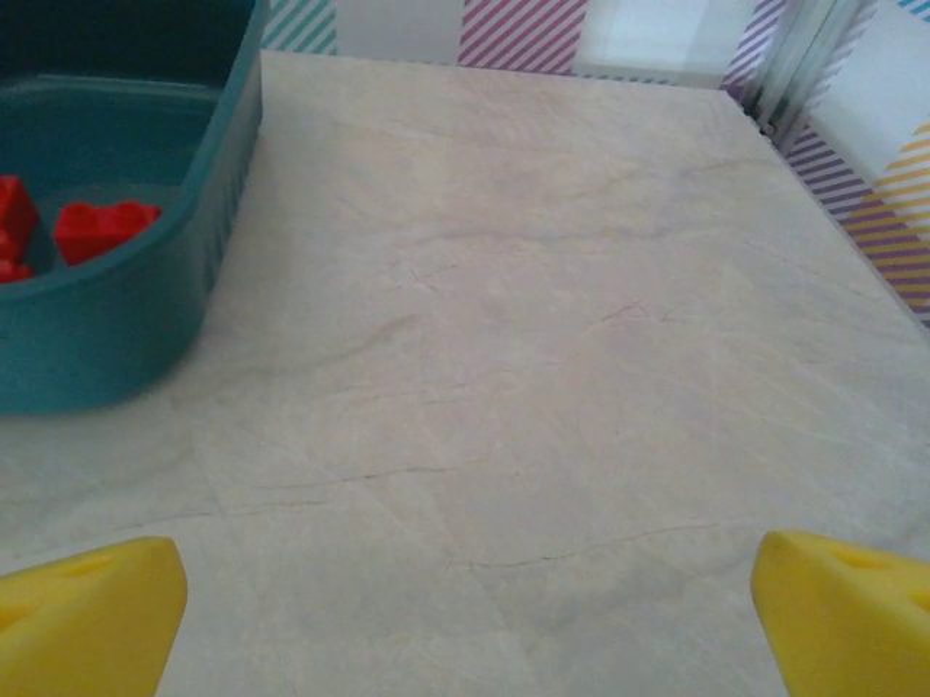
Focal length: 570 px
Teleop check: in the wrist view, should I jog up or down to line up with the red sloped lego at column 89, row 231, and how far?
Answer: up by 2.2 centimetres
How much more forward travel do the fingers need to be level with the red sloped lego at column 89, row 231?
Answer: approximately 13.0 centimetres
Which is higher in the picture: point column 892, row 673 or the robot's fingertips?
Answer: the robot's fingertips
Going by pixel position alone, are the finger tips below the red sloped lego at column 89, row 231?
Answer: yes
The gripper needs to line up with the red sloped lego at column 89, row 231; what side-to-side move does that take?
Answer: left by 13.3 centimetres
